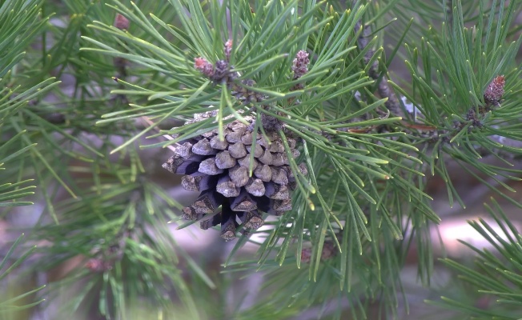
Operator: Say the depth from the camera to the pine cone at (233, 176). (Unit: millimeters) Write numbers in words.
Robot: two hundred eighty-nine millimetres
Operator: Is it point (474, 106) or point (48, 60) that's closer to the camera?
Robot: point (474, 106)
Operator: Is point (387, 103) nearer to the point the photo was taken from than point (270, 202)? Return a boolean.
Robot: false
